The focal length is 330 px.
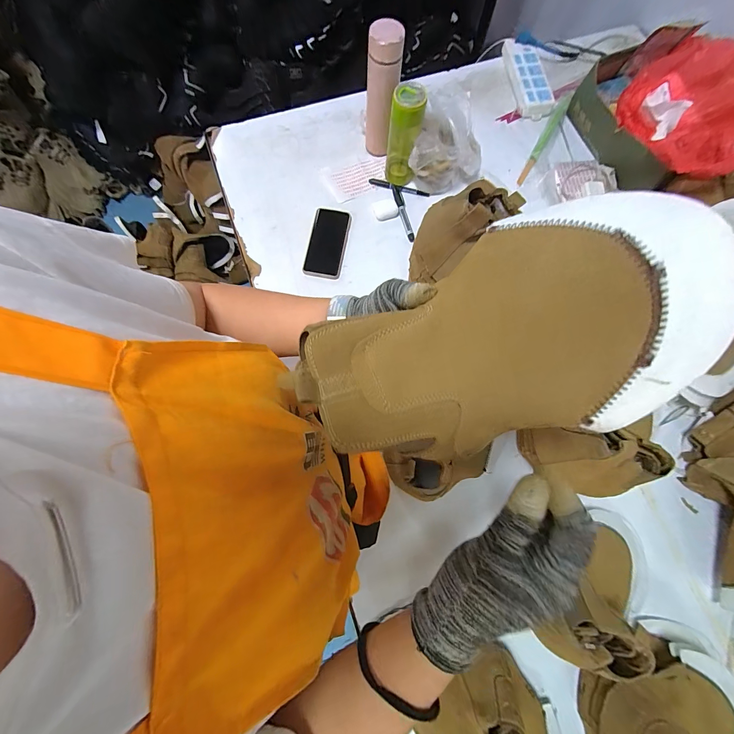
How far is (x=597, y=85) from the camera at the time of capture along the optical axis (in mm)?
805

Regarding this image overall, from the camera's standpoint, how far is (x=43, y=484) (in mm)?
138

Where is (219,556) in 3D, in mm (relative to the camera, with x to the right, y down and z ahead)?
(-85, 109, 192)

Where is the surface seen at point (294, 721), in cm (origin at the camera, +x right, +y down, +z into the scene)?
(-5.6, 27.2, 25.6)

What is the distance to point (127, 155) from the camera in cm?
148.8

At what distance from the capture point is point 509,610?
0.21 meters

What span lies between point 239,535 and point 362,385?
0.397ft

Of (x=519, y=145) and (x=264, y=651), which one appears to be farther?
(x=519, y=145)

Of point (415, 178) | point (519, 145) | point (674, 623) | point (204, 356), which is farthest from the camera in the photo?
point (519, 145)

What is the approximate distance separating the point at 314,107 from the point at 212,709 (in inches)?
43.86

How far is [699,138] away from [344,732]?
1092mm

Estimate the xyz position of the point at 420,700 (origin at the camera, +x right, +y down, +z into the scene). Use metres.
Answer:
(0.037, 0.232, 0.232)

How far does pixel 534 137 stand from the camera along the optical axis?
0.88 meters

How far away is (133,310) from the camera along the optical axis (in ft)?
0.70

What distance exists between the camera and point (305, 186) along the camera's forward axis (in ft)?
2.63

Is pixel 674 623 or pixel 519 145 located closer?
pixel 674 623

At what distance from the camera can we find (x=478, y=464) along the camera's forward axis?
0.60 metres

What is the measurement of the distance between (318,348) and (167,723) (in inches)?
7.86

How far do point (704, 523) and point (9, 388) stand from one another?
0.97 meters

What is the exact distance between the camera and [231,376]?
0.835 ft

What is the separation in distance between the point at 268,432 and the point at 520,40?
48.89 inches

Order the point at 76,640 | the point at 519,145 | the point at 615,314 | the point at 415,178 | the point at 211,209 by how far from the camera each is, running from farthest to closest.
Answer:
the point at 211,209, the point at 519,145, the point at 415,178, the point at 615,314, the point at 76,640

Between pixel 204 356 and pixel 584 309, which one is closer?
pixel 584 309
